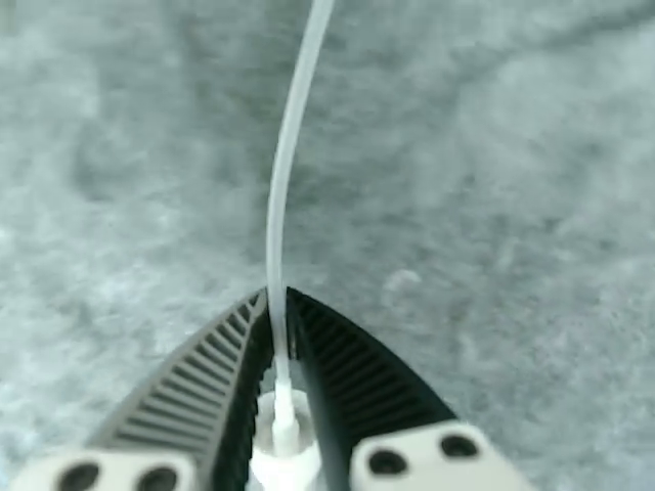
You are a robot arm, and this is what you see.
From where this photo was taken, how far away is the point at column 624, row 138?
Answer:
About 125 mm
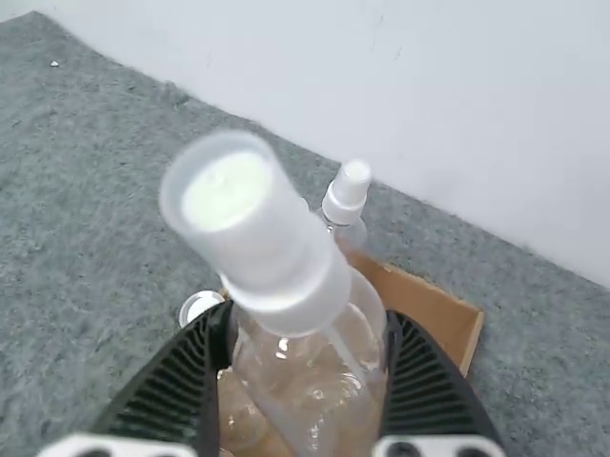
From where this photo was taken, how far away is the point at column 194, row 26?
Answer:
About 555 mm
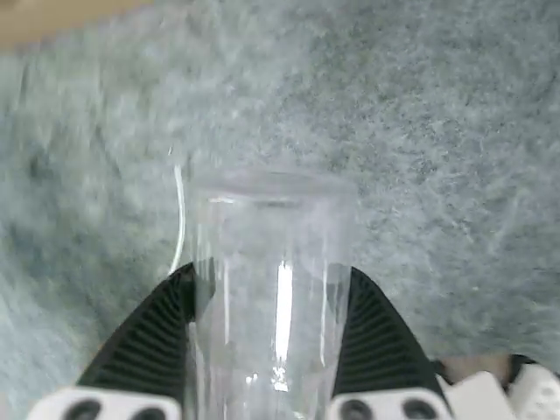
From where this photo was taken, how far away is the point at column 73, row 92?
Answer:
About 211 mm
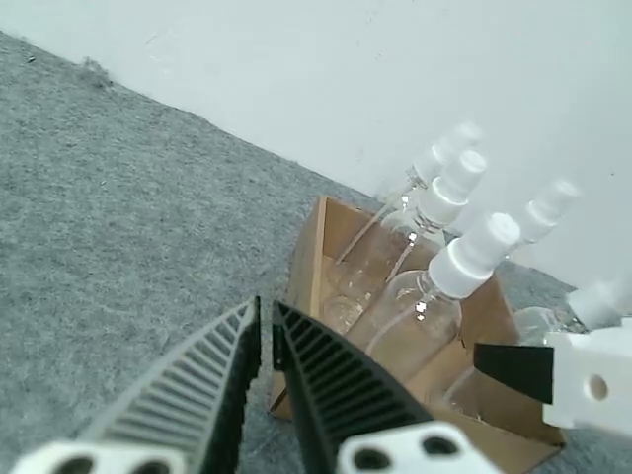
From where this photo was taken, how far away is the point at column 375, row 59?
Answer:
About 493 mm
